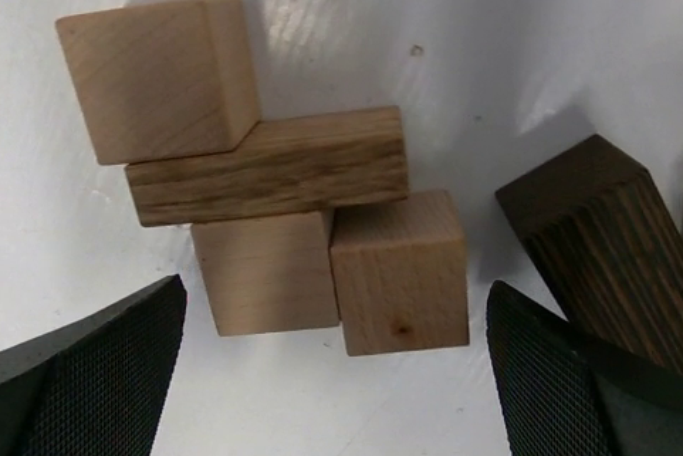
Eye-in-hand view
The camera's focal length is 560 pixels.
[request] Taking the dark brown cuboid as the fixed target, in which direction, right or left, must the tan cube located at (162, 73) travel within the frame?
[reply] Right
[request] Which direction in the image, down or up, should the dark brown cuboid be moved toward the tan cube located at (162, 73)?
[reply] Up
